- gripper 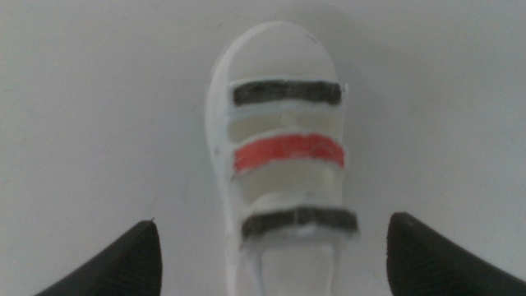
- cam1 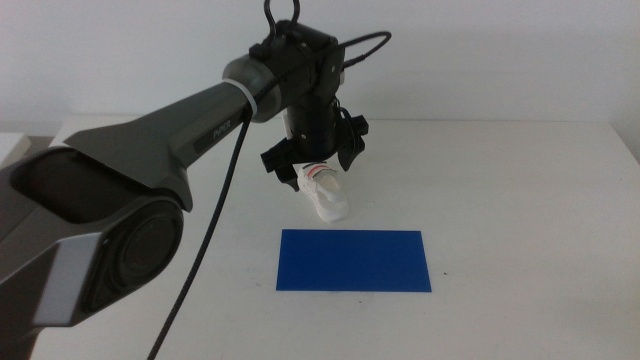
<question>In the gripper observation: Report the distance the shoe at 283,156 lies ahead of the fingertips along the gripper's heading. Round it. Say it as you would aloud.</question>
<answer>Three centimetres.</answer>
